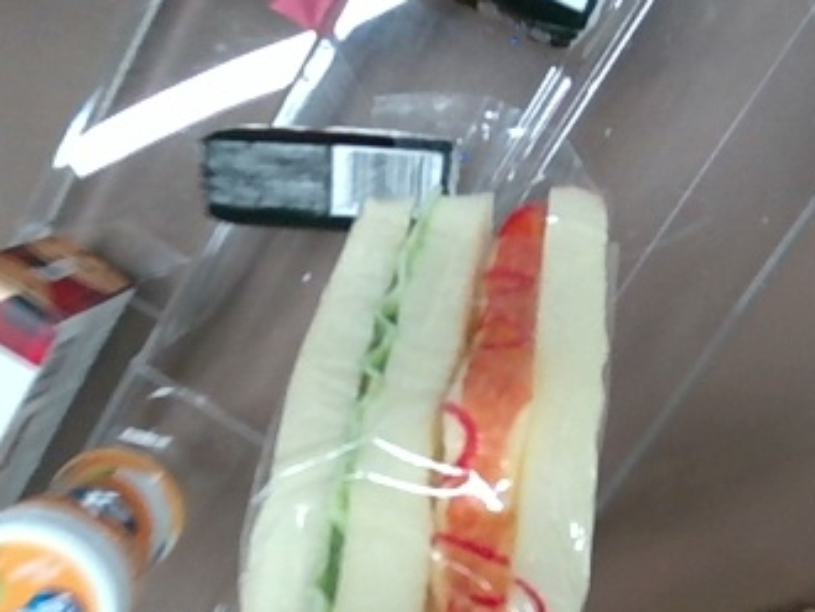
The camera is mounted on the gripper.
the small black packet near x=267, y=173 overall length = 74 millimeters
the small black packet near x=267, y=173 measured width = 28 millimeters
